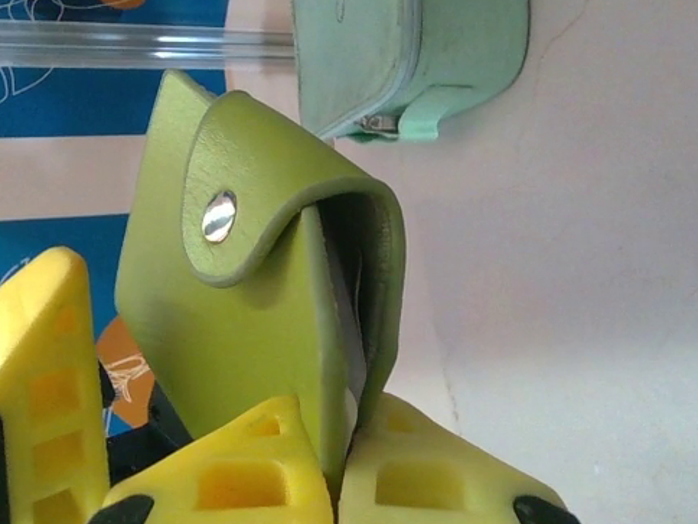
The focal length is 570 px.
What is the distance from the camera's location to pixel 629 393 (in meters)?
0.31

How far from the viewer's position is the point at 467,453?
0.250 ft

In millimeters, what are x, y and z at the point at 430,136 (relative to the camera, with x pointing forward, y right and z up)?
(422, 61, 94)

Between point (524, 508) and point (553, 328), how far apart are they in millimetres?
318

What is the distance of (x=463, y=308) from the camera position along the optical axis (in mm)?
466

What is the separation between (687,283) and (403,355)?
0.35 meters

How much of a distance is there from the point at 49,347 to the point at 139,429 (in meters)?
0.08

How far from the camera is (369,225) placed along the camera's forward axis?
87mm

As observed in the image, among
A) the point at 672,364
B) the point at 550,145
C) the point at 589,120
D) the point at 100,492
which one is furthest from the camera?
the point at 550,145

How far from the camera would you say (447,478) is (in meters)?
0.07

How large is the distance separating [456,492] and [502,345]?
1.188ft

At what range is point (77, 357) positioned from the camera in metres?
0.12

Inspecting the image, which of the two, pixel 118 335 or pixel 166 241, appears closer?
pixel 166 241

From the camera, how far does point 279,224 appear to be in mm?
84

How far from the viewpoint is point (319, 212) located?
0.273ft

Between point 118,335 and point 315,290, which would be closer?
point 315,290

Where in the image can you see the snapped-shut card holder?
(254, 274)

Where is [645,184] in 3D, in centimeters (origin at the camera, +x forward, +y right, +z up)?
(28.5, 14.7, 3.9)
